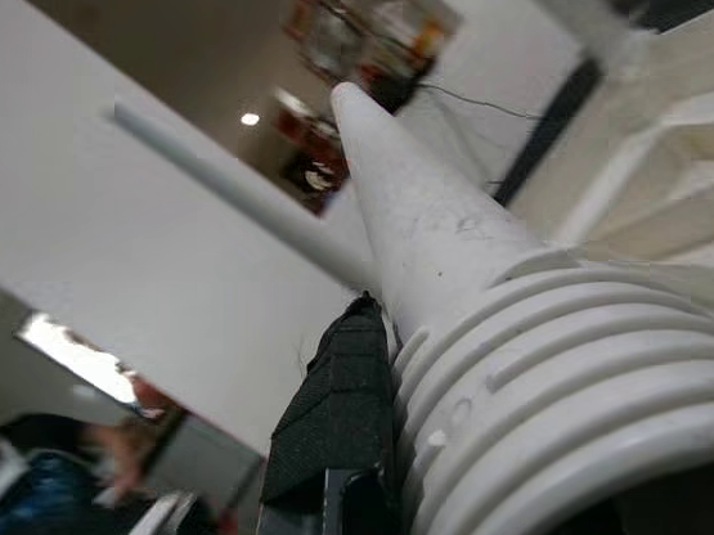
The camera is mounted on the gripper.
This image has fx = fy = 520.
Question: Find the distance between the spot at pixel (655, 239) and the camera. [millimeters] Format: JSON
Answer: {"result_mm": 281}

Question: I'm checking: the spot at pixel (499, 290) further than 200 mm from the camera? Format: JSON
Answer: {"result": false}

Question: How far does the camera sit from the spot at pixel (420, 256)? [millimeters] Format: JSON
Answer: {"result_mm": 95}

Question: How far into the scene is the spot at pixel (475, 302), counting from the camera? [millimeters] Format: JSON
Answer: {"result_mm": 71}

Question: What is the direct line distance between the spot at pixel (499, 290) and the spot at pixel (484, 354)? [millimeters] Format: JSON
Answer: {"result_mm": 9}

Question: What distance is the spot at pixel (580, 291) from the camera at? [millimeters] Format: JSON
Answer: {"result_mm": 71}

